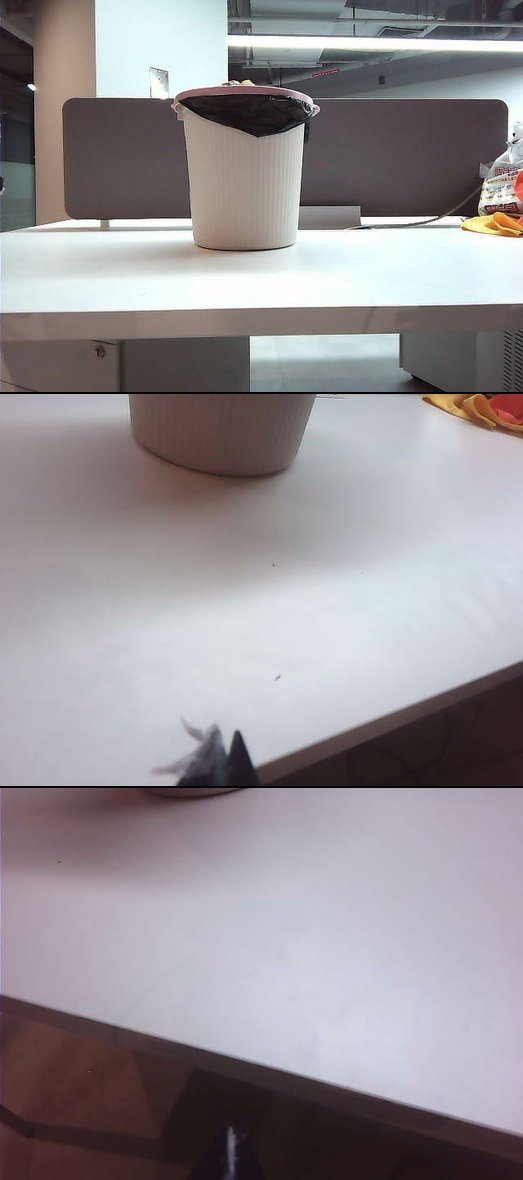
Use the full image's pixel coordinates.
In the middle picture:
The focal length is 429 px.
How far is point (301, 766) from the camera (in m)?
0.23
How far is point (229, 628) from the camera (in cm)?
27.9
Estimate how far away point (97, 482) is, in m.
0.38
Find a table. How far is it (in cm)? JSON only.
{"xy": [244, 584], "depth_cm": 31.5}
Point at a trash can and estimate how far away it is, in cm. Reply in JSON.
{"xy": [228, 403], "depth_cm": 38.9}
